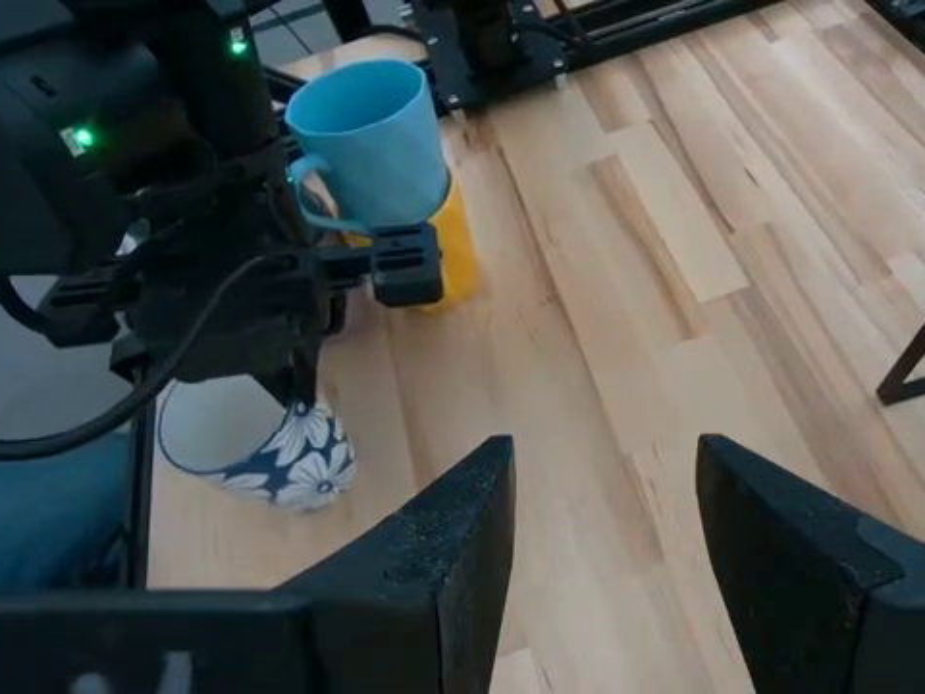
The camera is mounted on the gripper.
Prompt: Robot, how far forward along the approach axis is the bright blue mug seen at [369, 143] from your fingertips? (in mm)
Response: 286

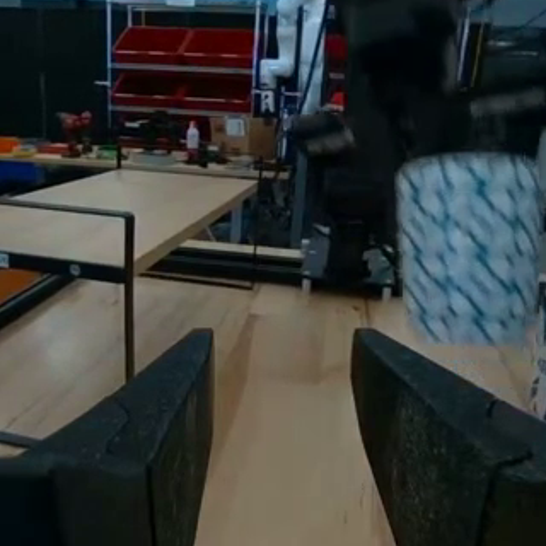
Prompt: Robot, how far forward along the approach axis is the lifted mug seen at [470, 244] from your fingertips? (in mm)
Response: 197

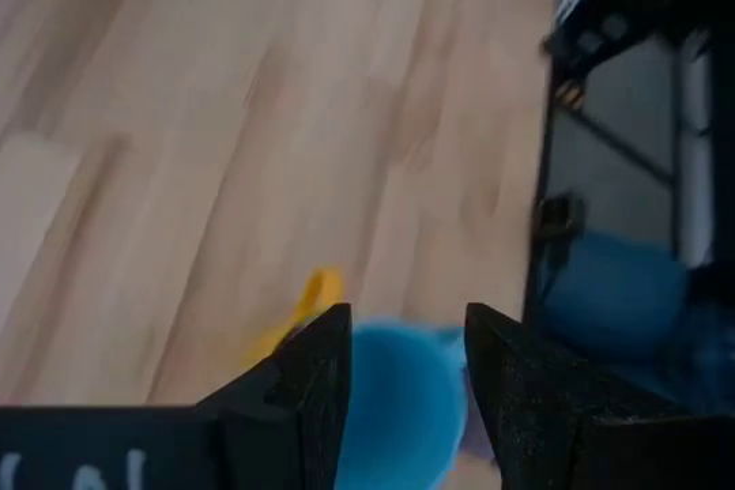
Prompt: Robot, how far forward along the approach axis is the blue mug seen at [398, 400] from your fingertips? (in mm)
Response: 92

